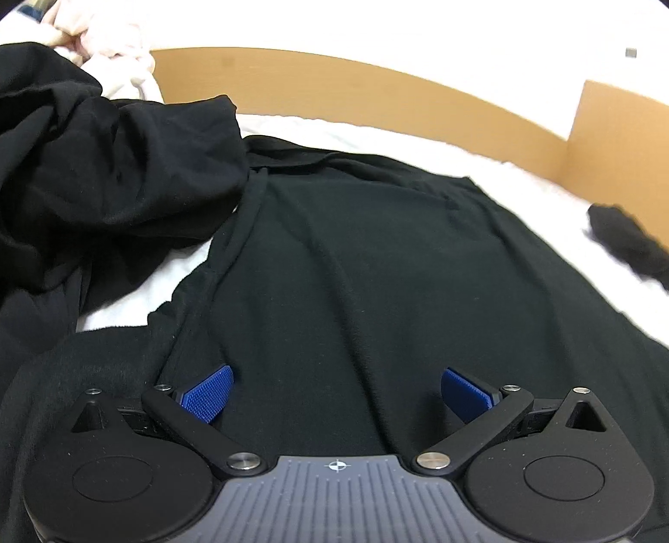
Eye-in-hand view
Question: I need to know which of the spot at pixel [325, 320] and the spot at pixel [561, 125] is farther from the camera.
Answer: Seen from the camera, of the spot at pixel [325, 320] and the spot at pixel [561, 125] the further one is the spot at pixel [561, 125].

Question: How much distance separates the camera from the spot at pixel [87, 296] in cm?
Answer: The camera sees the spot at pixel [87, 296] at a depth of 15.5 centimetres.

Question: depth check: the spot at pixel [127, 300] beyond the spot at pixel [494, 113]?
Answer: no

Question: Now find how far the spot at pixel [561, 125] is from the spot at pixel [325, 320]. Report lengths in cm.
Answer: The actual distance between the spot at pixel [325, 320] and the spot at pixel [561, 125] is close to 143.6 centimetres.

Question: What is the distance between the camera and the spot at pixel [540, 186] in cm?
Answer: The estimated depth of the spot at pixel [540, 186] from the camera is 92.3 centimetres.

Question: Let me check the distance from the spot at pixel [494, 113] to the spot at pixel [257, 399]. Report lengths in cm.
Answer: A string stretched from the spot at pixel [494, 113] to the spot at pixel [257, 399] would measure 122.3 centimetres.

Question: Any idea how far the spot at pixel [540, 186] is from the spot at pixel [127, 300] in cm?
Answer: The straight-line distance between the spot at pixel [540, 186] and the spot at pixel [127, 300] is 117.8 centimetres.

Question: How far into the scene is the spot at pixel [257, 399], counting from the camera in cm?
Answer: The image puts the spot at pixel [257, 399] at a depth of 13.6 centimetres.

